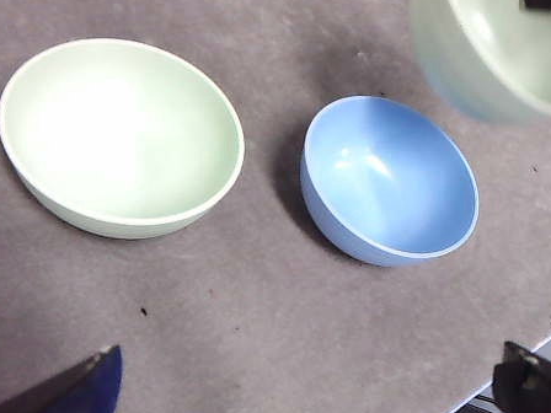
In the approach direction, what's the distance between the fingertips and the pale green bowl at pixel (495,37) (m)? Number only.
0.340
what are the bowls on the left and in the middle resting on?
a greyish-brown surface
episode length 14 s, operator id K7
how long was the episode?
14 s
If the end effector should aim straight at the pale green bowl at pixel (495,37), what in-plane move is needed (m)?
0.139 right / 0.074 up
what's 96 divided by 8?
96 divided by 8 is 12.
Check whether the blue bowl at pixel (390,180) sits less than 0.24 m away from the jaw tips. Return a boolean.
false
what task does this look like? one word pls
stacking
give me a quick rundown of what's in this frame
Two pale green bowls and a blue one are seen over a greyish-brown surface, with one green bowl partly cut off at the top right and dark gripper parts at the lower edges.
